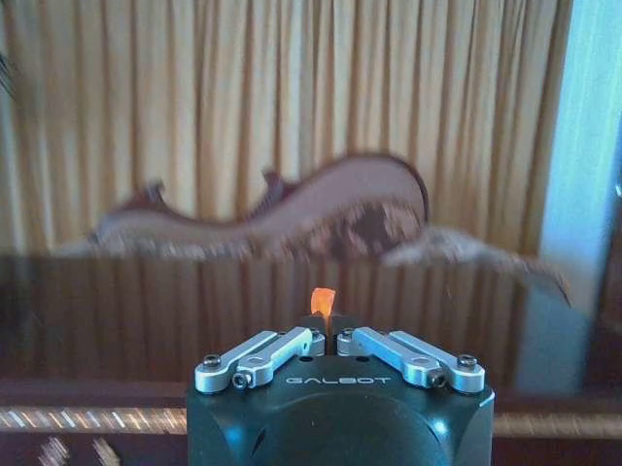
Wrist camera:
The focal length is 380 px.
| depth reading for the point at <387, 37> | 8ft |
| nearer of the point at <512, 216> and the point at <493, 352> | the point at <493, 352> |
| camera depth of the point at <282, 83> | 8ft |
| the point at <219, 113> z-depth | 8ft |
